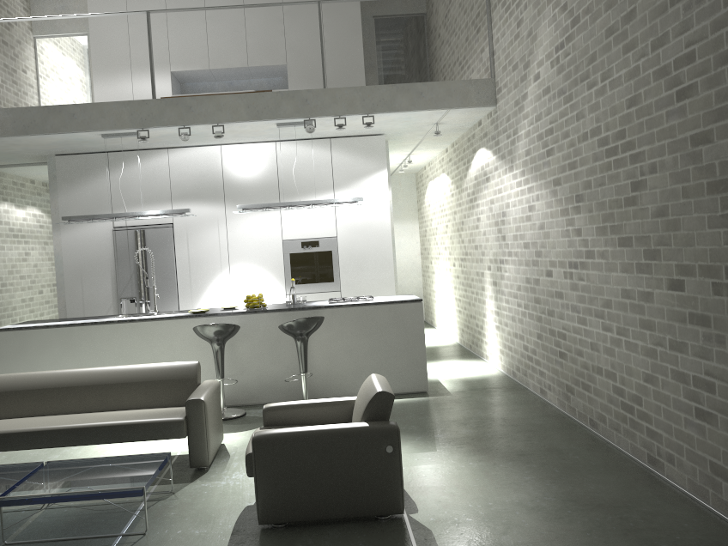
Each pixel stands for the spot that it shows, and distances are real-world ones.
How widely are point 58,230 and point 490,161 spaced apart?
543 centimetres

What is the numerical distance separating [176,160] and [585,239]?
5.68m

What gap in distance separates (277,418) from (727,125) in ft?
10.3

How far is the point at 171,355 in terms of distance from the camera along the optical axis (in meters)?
7.79

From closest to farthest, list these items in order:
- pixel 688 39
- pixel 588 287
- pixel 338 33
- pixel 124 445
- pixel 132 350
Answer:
1. pixel 688 39
2. pixel 588 287
3. pixel 124 445
4. pixel 132 350
5. pixel 338 33

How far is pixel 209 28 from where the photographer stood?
11682 mm

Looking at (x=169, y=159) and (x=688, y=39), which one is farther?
(x=169, y=159)

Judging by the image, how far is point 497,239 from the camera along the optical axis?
8727 mm

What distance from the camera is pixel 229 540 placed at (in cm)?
414

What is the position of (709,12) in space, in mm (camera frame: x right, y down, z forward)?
(1724, -1301, 3835)

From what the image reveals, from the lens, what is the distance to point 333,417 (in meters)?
5.05

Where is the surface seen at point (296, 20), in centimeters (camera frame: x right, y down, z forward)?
(-105, -393, 1176)

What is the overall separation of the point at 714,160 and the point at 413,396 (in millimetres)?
4521

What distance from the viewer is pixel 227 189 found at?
380 inches

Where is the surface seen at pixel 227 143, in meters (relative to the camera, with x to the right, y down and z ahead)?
(-1.74, -1.65, 9.68)

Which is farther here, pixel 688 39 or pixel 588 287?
pixel 588 287

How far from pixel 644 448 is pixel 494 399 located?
244 centimetres

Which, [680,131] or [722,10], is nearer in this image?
[722,10]

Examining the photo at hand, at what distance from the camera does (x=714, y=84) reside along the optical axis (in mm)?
3837

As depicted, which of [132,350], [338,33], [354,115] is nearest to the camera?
[132,350]

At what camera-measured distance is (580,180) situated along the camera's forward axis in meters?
5.86

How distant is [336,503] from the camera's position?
4.26m

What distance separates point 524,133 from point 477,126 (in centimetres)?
208
